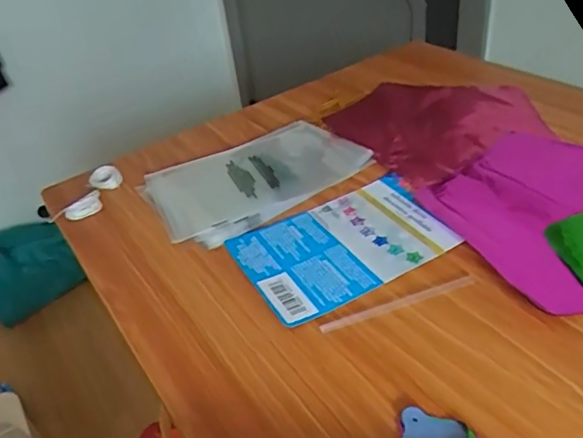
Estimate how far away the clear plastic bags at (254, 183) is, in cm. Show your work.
Endpoints: (163, 223), (370, 150)
Physical size ≈ 21.9 cm
Size in pixels = √((370 − 163)² + (223 − 150)²) = 219 px
Focal length ≈ 530 px
Depth = focal length × physical size / size in pixels = 530 × 21.9 / 219 = 53.0 cm
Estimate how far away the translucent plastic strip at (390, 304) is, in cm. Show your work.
Endpoints: (320, 330), (473, 278)
Physical size ≈ 11.4 cm
Size in pixels = √((473 − 320)² + (330 − 278)²) = 162 px
Depth = focal length × physical size / size in pixels = 530 × 11.4 / 162 = 37.3 cm
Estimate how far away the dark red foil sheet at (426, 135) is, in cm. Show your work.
Endpoints: (324, 120), (556, 137)
Physical size ≈ 26.1 cm
Size in pixels = √((556 − 324)² + (137 − 120)²) = 233 px
Depth = focal length × physical size / size in pixels = 530 × 26.1 / 233 = 59.4 cm
